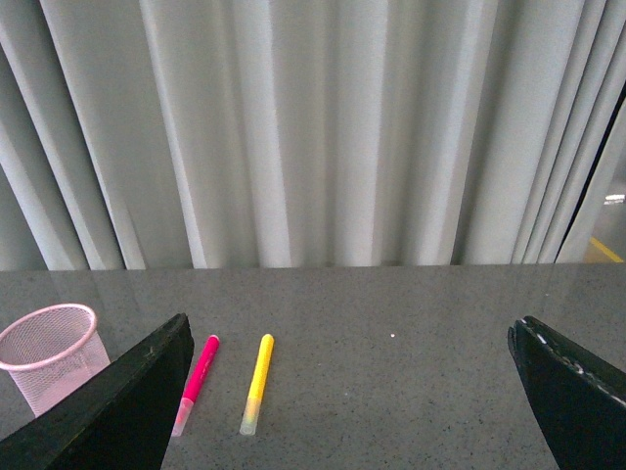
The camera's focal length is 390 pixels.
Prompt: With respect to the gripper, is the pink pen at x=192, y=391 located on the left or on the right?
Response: left

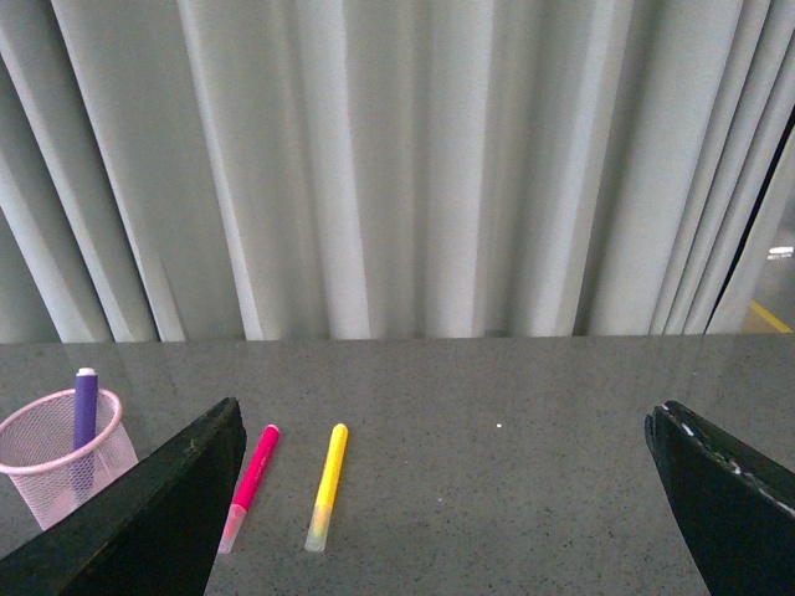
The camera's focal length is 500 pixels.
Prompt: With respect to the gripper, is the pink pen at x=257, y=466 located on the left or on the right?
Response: left

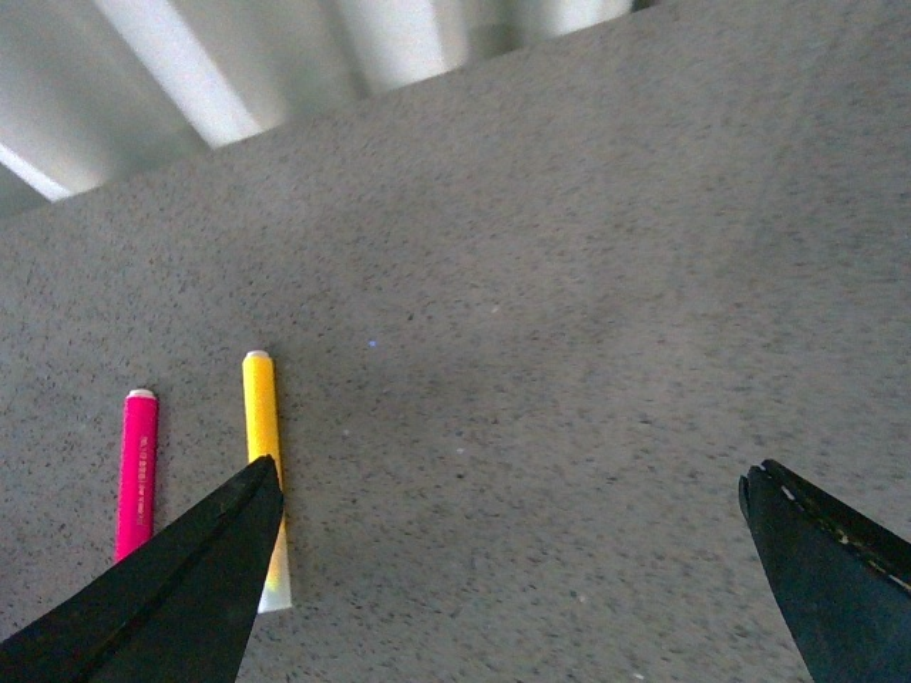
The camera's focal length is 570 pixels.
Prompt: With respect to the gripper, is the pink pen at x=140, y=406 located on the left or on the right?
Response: left

